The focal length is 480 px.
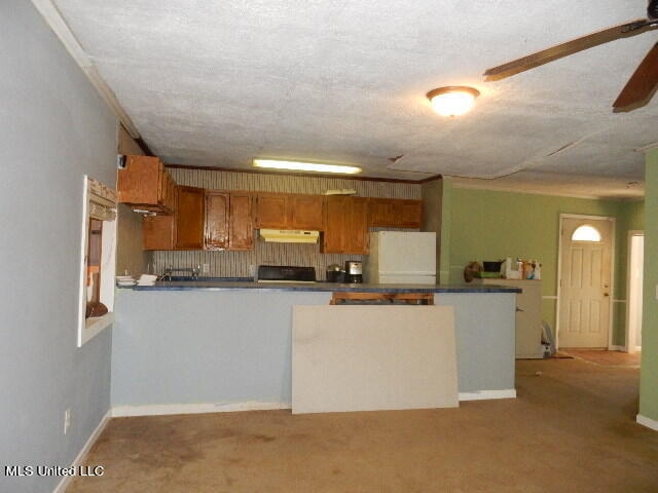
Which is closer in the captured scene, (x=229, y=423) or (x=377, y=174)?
(x=229, y=423)

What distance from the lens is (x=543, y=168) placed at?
5641 mm

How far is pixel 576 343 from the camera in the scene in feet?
25.4

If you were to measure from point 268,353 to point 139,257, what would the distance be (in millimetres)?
2027

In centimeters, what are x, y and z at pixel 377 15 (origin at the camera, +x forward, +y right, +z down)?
(220, 23, -107)

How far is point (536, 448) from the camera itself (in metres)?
3.55

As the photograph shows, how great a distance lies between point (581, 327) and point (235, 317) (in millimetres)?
6129

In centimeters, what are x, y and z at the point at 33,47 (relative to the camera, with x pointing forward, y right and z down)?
(214, -133, -90)

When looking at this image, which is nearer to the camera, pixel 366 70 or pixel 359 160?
pixel 366 70

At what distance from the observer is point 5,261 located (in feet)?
6.24

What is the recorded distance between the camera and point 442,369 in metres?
4.55

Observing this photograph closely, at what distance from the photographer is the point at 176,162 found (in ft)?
19.8

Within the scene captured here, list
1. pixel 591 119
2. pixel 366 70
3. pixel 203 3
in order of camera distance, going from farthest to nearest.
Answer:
pixel 591 119 > pixel 366 70 > pixel 203 3

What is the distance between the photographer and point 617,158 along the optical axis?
495 cm

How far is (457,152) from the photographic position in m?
4.93

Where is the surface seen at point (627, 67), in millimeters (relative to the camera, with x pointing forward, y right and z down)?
(2711, 1704, -1023)

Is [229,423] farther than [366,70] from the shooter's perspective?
Yes

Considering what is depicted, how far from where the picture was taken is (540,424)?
4.08 metres

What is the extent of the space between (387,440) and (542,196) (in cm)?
549

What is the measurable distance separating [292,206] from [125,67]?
11.9 ft

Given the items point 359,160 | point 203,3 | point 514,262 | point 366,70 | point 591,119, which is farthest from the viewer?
point 514,262

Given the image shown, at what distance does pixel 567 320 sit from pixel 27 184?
25.6 ft

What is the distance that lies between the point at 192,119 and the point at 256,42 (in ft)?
5.44
